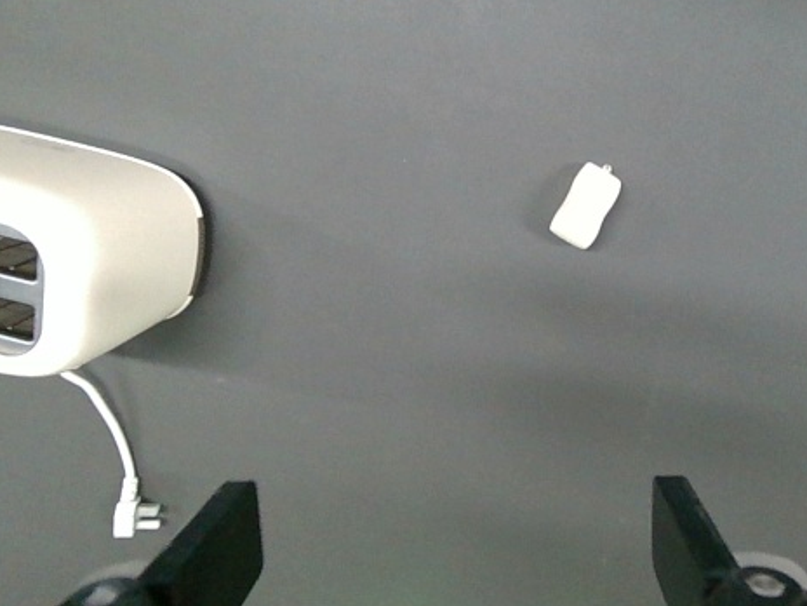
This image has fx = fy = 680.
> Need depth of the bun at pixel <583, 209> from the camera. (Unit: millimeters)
About 526 mm.
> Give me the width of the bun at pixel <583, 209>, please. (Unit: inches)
About 1.4 in.
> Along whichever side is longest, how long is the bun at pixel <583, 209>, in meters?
About 0.070 m.
